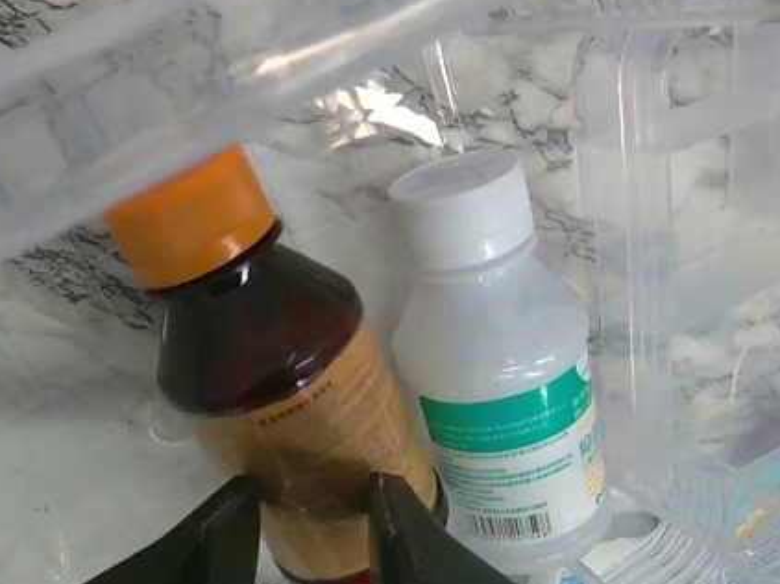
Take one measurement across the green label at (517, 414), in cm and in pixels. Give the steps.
True size ~ 3.8 cm
Edge pixels: (430, 432), (592, 400)
Size in pixels = sqrt((592 - 430)**2 + (432 - 400)**2) = 165 px
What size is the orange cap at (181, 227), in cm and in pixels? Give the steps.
True size ~ 2.7 cm
Edge pixels: (126, 256), (261, 188)
Size in pixels = sqrt((261 - 126)**2 + (256 - 188)**2) = 151 px
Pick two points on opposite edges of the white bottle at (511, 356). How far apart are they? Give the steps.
True size ~ 4.0 cm
Edge pixels: (412, 389), (586, 333)
Size in pixels = sqrt((586 - 412)**2 + (389 - 333)**2) = 183 px
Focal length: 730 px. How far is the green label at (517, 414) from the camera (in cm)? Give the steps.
Depth = focal length * true size / size in pixels = 730 * 3.8 / 165 = 16.8 cm
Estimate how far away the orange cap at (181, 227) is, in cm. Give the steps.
Depth = focal length * true size / size in pixels = 730 * 2.7 / 151 = 13.1 cm
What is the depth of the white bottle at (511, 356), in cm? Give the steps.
Depth = focal length * true size / size in pixels = 730 * 4.0 / 183 = 16.0 cm
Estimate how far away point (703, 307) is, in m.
0.236
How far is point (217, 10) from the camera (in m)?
0.146
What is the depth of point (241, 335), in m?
0.132
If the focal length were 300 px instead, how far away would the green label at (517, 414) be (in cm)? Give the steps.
Depth = focal length * true size / size in pixels = 300 * 3.8 / 165 = 6.9 cm
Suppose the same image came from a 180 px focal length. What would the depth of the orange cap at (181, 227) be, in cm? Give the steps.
Depth = focal length * true size / size in pixels = 180 * 2.7 / 151 = 3.2 cm
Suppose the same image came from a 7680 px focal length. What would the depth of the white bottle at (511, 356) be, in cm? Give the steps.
Depth = focal length * true size / size in pixels = 7680 * 4.0 / 183 = 167.9 cm
